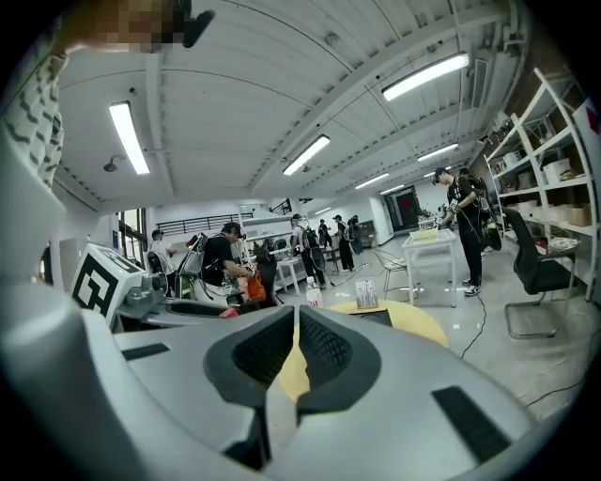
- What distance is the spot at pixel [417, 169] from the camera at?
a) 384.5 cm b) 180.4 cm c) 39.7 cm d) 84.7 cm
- a
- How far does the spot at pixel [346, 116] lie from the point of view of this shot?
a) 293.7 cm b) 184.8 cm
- b
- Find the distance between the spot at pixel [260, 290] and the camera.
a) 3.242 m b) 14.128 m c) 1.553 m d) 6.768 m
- c
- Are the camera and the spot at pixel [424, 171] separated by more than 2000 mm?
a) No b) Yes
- b
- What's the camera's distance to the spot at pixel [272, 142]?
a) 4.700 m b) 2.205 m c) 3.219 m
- b
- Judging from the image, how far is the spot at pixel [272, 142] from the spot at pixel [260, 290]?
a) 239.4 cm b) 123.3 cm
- a
